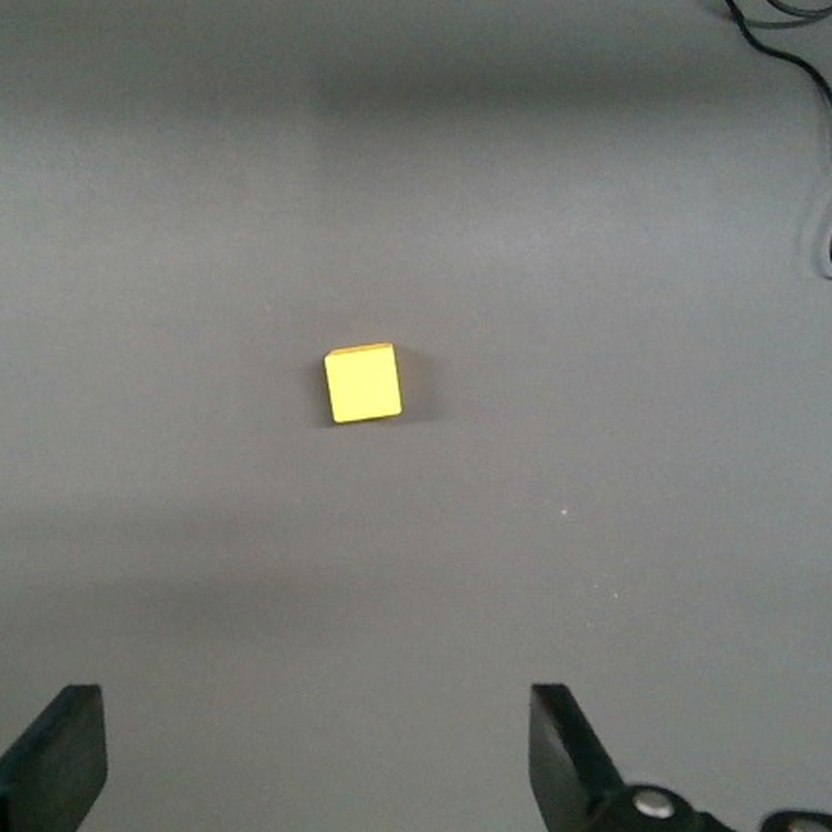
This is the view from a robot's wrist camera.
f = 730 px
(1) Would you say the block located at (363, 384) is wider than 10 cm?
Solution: No
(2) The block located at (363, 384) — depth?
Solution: 53.5 cm.
